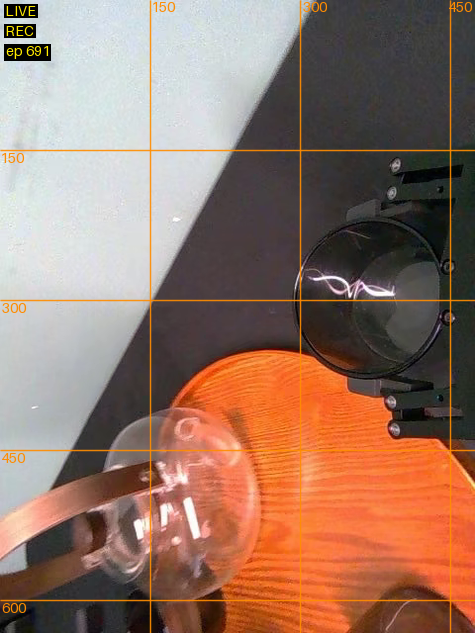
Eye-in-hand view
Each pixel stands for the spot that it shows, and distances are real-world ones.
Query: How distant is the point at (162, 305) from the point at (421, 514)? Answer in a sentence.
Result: That's roughly 30.2 cm.
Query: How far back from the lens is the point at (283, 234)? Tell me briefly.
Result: About 30.6 cm.
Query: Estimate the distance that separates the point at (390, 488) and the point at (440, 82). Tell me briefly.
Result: ~24.4 cm
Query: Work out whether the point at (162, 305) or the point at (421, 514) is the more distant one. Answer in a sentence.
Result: The point at (162, 305) sits farther back.
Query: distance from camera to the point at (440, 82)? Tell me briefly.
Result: Close to 22.6 cm.
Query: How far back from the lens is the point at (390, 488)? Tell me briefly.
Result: 23.8 cm.
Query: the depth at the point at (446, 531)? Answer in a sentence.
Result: The depth is 21.5 cm.
